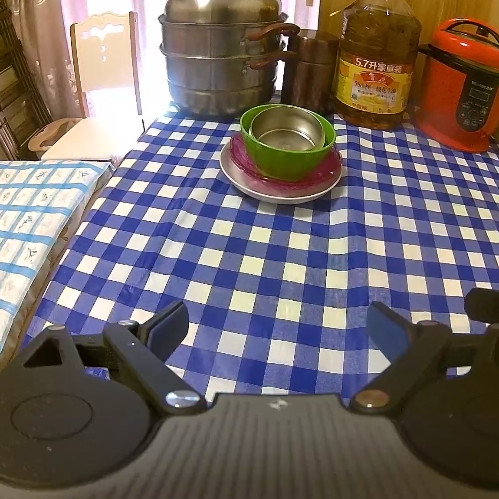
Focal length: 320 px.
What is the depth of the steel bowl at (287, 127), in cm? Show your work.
Physical span ≈ 11.8 cm
Opposite edges: (251, 122), (324, 133)
Apparent span = √((324 − 251)² + (133 − 122)²) = 74 px
Distance from the camera = focal length × physical span ÷ apparent span = 320 × 11.8 ÷ 74 = 51.0 cm
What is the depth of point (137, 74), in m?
1.29
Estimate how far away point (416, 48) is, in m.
0.56
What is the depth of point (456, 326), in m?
0.35
